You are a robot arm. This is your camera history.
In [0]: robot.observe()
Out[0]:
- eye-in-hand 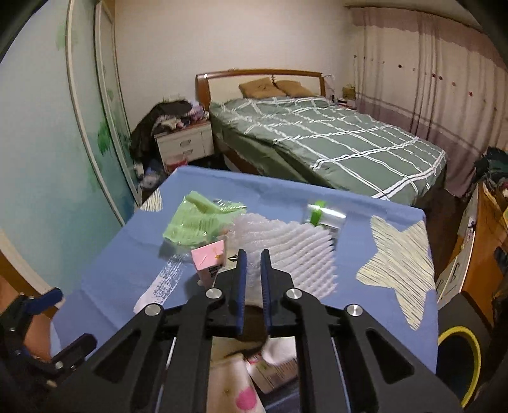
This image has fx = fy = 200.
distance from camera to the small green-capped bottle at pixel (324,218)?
30.5cm
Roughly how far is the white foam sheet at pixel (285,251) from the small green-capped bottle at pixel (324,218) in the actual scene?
14.8cm
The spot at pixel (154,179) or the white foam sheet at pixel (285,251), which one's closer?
the white foam sheet at pixel (285,251)
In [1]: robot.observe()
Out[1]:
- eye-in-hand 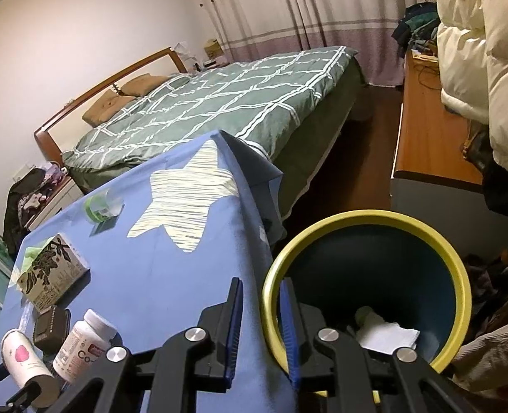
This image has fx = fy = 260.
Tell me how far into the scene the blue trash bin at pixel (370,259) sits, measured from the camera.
33.0cm
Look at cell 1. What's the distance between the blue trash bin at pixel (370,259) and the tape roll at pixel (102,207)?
44.8cm
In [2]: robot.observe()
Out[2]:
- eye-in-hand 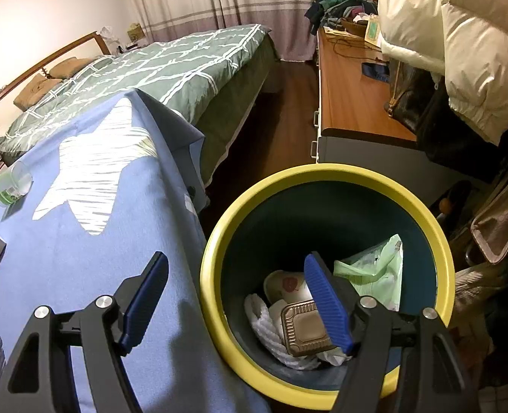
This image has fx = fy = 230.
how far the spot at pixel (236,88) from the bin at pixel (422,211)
112.8cm
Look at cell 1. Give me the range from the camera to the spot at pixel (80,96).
197.5cm
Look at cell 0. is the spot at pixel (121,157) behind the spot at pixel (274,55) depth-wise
nope
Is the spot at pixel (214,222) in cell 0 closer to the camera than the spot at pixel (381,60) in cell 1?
yep
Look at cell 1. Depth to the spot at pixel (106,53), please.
208.7cm
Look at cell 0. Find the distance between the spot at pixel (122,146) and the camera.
143.3cm
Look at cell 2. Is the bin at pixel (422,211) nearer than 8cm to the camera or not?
nope
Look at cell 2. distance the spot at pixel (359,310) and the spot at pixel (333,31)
185.9cm
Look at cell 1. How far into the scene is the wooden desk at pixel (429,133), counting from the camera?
60.5cm
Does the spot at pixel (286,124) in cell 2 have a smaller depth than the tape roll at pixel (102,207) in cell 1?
nope
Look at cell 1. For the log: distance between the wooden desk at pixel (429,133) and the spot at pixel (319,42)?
245.5cm
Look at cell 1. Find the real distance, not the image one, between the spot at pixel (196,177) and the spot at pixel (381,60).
272.5cm
